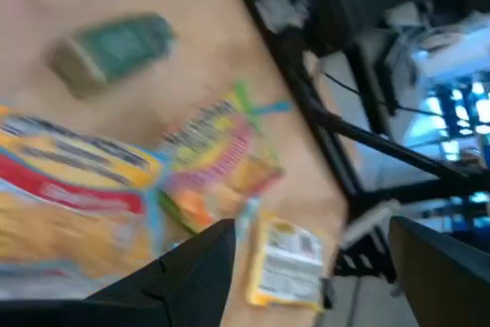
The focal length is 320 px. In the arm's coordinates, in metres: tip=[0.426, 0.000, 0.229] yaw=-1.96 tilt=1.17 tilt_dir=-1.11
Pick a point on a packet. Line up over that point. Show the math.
Packet: pixel (58, 193)
Going straight down, the gripper lands at: (66, 263)
Error right in the picture ≈ -0.014 m
Error up in the picture ≈ 0.041 m
Picture right, in the arm's axes = (cos(yaw), sin(yaw)) = (cos(-1.96), sin(-1.96)) = (-0.379, -0.925)
Picture up, in the arm's axes = (-sin(yaw), cos(yaw)) = (0.925, -0.379)
Move = error right × picture right + error up × picture up = -0.014 × (-0.379, -0.925) + 0.041 × (0.925, -0.379) = (0.043, -0.003) m
Goal = tip + move = (0.426, 0.000) + (0.043, -0.003) = (0.469, -0.003) m
Length of the move = √(0.043² + (-0.003)²) = 0.043 m
Lined up already (within 0.02 m)? 0.043 ≥ 0.02, so no
